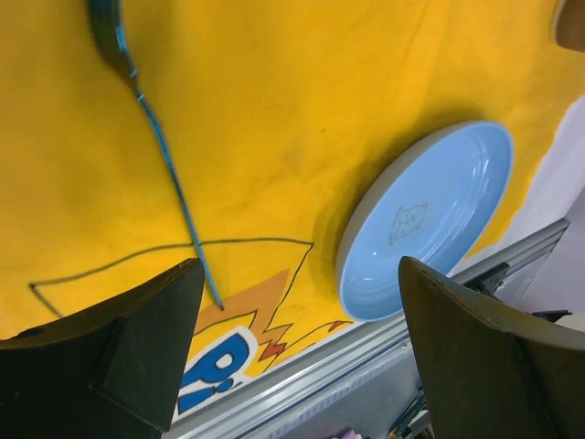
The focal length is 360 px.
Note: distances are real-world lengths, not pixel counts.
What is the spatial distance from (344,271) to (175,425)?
0.20 m

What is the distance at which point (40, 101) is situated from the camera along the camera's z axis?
4.99 inches

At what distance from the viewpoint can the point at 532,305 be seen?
2.649 ft

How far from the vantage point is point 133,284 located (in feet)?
0.64

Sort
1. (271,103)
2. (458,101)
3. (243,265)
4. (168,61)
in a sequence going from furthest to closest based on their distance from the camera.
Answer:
1. (458,101)
2. (243,265)
3. (271,103)
4. (168,61)

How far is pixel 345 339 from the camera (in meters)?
0.40

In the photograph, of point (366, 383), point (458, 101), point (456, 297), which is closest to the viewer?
point (456, 297)

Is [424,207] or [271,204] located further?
[424,207]

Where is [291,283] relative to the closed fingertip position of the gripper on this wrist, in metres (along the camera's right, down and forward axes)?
(-0.006, 0.030, 0.126)

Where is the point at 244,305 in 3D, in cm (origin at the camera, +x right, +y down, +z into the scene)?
(-3.8, 6.1, 25.8)

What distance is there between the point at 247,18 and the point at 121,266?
0.438 ft

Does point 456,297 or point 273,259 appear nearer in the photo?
point 456,297

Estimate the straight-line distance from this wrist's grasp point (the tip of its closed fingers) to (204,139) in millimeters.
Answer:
76

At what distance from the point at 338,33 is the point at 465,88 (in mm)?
131

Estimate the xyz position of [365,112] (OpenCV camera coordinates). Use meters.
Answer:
(0.041, -0.065, 0.217)

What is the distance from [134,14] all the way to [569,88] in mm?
400

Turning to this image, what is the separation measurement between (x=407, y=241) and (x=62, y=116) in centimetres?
28.5

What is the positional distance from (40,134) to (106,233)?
0.05 m

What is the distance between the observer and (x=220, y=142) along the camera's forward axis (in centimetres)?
17.5

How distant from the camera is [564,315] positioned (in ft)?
1.48

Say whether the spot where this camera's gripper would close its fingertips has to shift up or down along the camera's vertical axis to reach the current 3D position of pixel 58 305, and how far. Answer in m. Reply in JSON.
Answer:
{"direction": "down", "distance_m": 0.024}

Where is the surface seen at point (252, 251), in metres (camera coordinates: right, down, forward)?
(-0.029, 0.020, 0.231)

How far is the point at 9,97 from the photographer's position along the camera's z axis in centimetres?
12.1

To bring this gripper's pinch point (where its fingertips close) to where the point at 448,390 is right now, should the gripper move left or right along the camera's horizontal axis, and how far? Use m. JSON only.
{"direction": "right", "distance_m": 0.041}

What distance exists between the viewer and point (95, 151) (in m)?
0.15

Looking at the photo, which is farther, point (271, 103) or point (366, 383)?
point (366, 383)

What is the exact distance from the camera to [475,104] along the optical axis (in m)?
0.28
